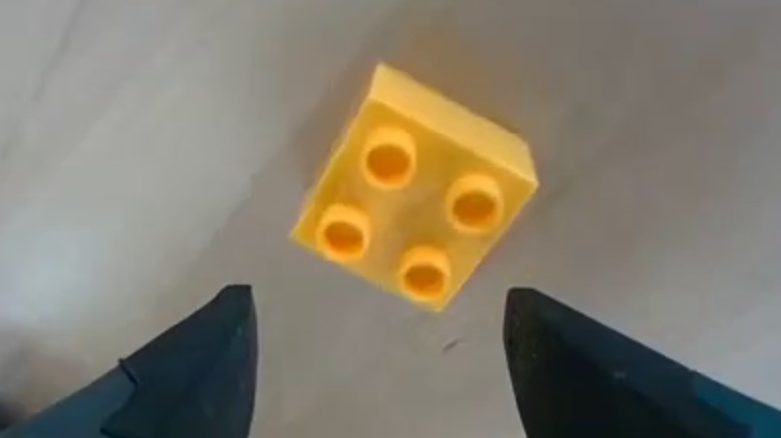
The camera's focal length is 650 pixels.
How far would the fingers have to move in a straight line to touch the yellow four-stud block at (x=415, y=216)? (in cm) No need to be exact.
I estimate 2 cm.
